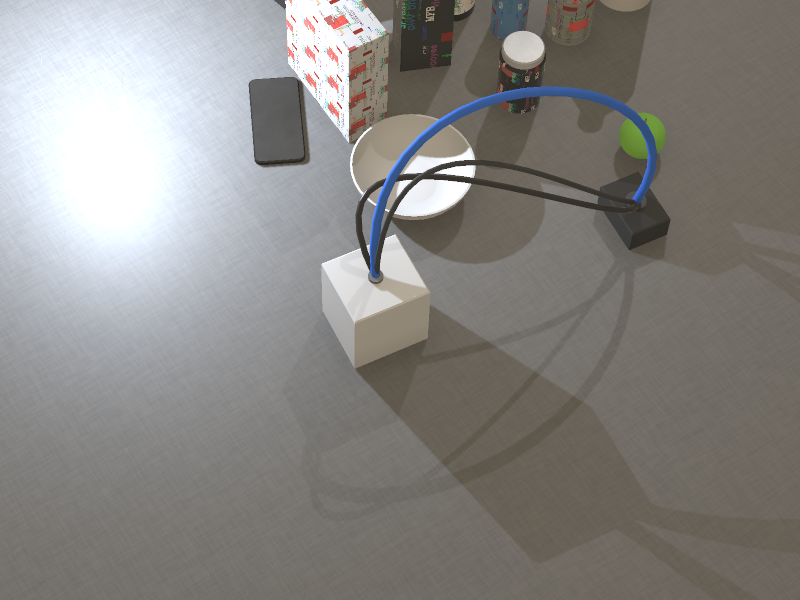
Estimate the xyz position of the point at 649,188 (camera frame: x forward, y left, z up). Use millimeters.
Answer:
(2698, -341, 153)

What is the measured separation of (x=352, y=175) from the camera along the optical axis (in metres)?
2.690

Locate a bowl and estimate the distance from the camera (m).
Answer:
(388, 148), 2.757 m

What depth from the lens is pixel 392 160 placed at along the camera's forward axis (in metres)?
2.757

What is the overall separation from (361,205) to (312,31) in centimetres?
31.3

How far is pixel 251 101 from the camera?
2802mm

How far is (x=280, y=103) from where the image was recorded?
9.192 feet

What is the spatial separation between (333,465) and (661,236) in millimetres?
567

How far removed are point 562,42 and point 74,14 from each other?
0.715m

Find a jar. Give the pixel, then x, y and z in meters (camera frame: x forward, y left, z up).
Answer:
[521,69], at (2.726, -0.168, 0.319)

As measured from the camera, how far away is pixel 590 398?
8.427ft

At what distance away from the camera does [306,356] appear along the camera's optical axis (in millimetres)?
2593

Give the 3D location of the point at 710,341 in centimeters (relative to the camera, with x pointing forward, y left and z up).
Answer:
(261.8, -41.2, -5.5)

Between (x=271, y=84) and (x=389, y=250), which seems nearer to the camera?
(x=389, y=250)

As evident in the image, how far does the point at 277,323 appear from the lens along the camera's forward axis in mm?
2619

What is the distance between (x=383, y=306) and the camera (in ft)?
8.196

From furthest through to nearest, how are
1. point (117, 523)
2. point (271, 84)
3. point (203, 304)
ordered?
point (271, 84) → point (203, 304) → point (117, 523)

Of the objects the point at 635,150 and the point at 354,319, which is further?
the point at 635,150

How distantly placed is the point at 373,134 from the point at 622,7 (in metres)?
0.449
